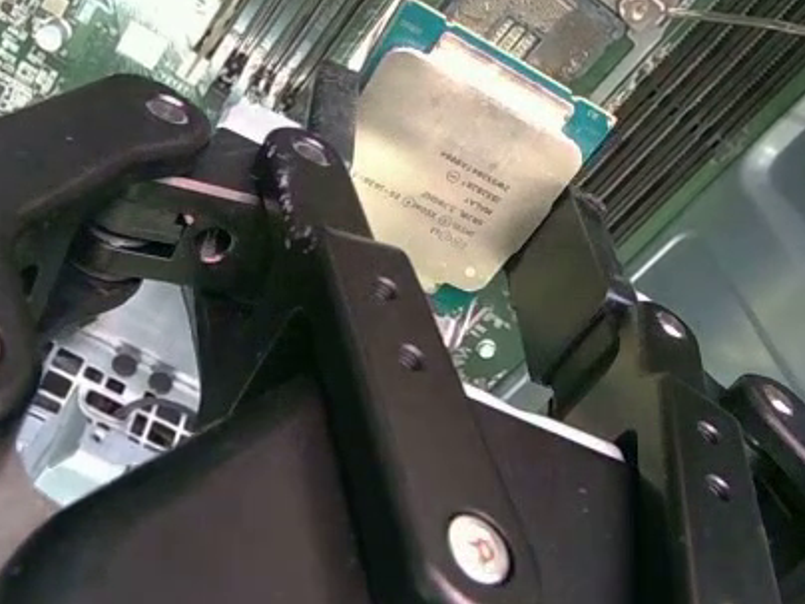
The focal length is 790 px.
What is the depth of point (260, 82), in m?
0.258
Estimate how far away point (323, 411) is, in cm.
7.5
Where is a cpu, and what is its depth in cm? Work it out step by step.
Location: (463, 180)
Opposite edges: (357, 102), (545, 216)
Size in the image = √((545 - 357)² + (216 - 102)²) = 220 px
Real size ≈ 4.2 cm
Distance from the camera = focal length · real size / size in the image = 790 · 4.2 / 220 = 15.1 cm
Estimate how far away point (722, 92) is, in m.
0.258
